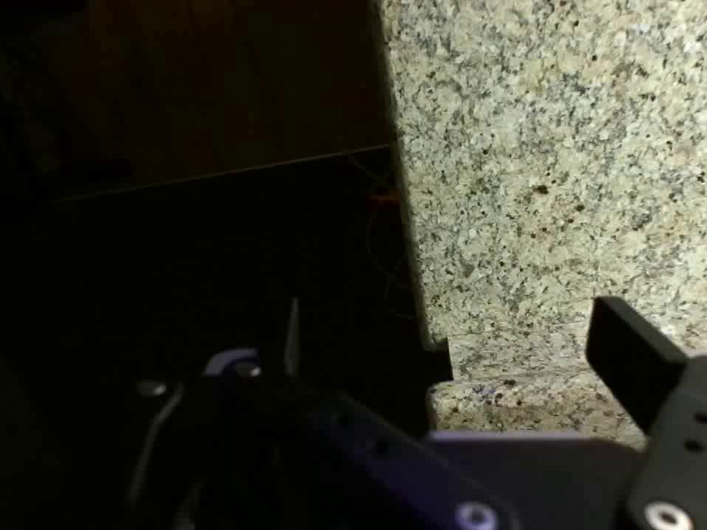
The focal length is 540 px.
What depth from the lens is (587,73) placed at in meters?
0.47

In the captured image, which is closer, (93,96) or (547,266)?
(547,266)

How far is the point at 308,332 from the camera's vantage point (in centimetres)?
163.3

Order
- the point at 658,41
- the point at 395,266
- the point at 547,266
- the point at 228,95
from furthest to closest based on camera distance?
1. the point at 395,266
2. the point at 228,95
3. the point at 547,266
4. the point at 658,41

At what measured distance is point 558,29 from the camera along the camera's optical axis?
17.72 inches

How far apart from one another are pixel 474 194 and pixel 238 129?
100.8cm

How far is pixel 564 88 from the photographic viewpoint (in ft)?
1.55

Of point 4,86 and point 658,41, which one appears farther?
point 4,86

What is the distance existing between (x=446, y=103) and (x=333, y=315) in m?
1.17

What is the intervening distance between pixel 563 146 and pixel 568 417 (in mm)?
246

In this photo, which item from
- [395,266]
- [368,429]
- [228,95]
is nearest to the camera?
[368,429]

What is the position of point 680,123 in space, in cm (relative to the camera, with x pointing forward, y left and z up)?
(48.0, -28.8, 12.5)

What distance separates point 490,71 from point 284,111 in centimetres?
96.6

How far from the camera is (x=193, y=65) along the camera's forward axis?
132.4cm

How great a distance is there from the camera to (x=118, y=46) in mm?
1319

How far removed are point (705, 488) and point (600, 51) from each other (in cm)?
46.3

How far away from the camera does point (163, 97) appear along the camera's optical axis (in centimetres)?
137.2

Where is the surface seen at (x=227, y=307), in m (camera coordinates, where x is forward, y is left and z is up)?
(1.624, 0.379, -0.128)

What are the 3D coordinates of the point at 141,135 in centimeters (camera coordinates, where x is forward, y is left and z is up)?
(142.4, 56.3, 34.3)

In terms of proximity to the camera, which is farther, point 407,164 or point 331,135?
point 331,135

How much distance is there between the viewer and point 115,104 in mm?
1389

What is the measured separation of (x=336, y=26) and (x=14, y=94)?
2.835ft

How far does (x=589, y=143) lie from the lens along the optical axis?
49.3 cm
